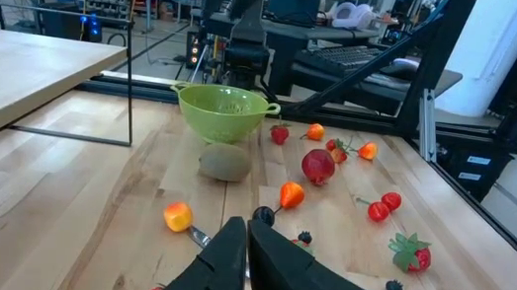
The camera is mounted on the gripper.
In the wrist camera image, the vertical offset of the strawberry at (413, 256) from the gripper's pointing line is 13 centimetres down.
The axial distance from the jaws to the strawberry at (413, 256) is 18 centimetres.
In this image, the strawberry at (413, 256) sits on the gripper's right.
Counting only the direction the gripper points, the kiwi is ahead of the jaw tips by 31 centimetres.
